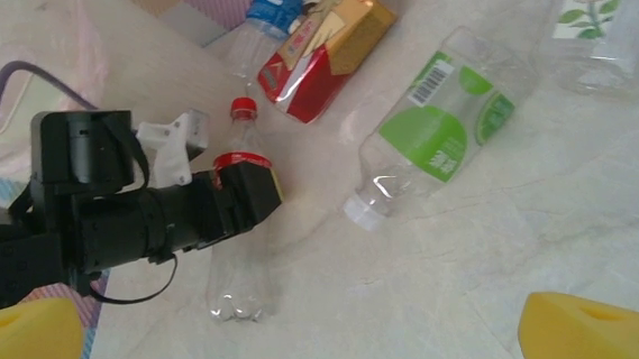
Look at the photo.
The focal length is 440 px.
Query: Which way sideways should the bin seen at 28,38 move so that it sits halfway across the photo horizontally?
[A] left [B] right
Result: [B]
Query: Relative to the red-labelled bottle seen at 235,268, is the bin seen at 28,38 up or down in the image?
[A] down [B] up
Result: [B]
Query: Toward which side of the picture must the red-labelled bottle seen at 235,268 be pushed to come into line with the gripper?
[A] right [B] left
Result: [A]
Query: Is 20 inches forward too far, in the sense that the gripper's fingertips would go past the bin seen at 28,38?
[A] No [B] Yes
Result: [B]
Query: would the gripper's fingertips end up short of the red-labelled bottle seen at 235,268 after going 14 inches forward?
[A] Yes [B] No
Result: [B]
